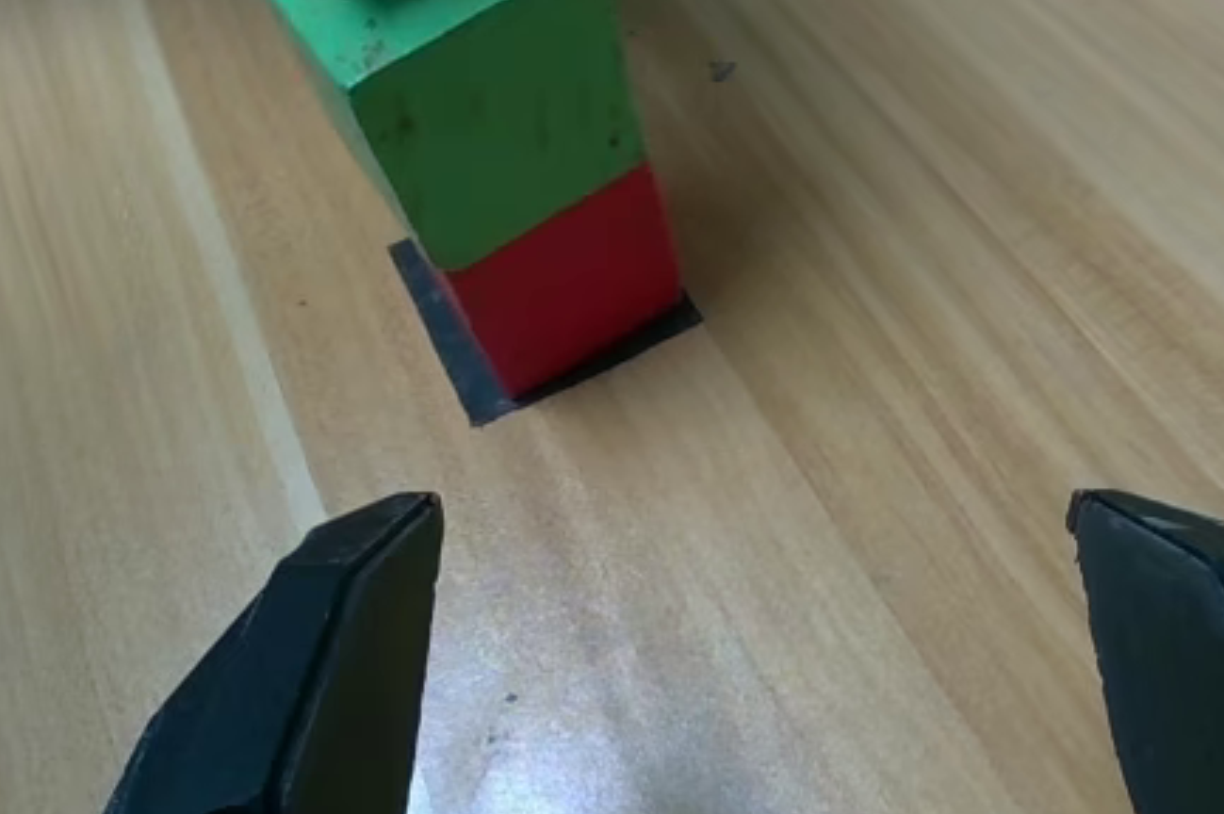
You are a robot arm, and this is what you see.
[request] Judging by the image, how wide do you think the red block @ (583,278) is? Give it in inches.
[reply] 1.5
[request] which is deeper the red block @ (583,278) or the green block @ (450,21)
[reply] red block
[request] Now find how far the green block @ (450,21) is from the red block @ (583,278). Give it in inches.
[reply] 2.2
